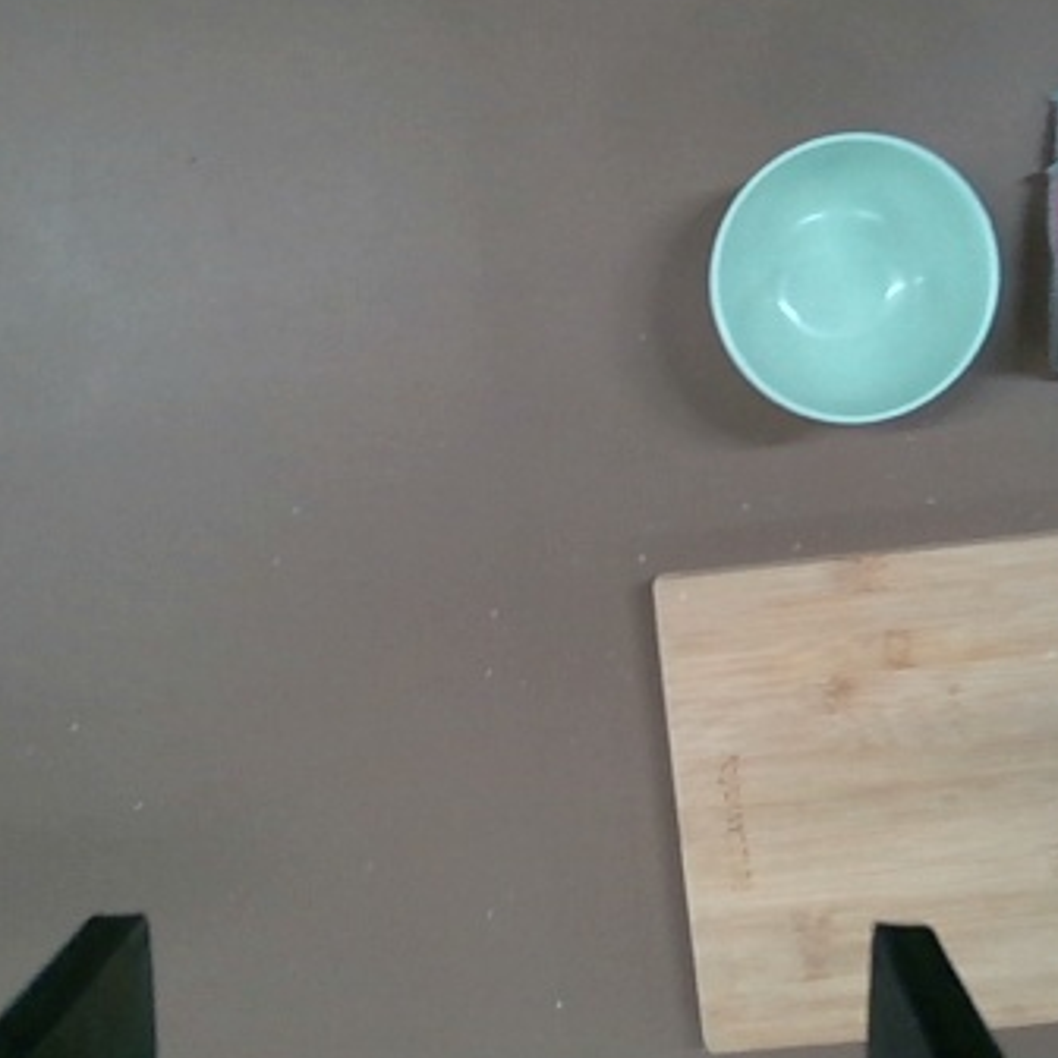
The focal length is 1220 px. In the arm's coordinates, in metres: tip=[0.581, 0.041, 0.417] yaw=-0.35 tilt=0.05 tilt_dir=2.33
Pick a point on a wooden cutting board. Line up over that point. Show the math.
Wooden cutting board: at (921, 738)
Spot straight below the gripper: (613, 552)
Offset right in the picture ≈ 0.144 m
Offset up in the picture ≈ -0.087 m
Picture right, in the arm's axes = (cos(yaw), sin(yaw)) = (cos(-0.35), sin(-0.35)) = (0.939, -0.343)
Picture up, in the arm's axes = (-sin(yaw), cos(yaw)) = (0.343, 0.939)
Move = offset right × picture right + offset up × picture up = 0.144 × (0.939, -0.343) + (-0.087) × (0.343, 0.939) = (0.105, -0.131) m
Goal = tip + move = (0.581, 0.041) + (0.105, -0.131) = (0.686, -0.090) m
Distance to move = √(0.105² + (-0.131)²) = 0.168 m
Lined up to begin with (within 0.02 m)? 0.168 ≥ 0.02, so no
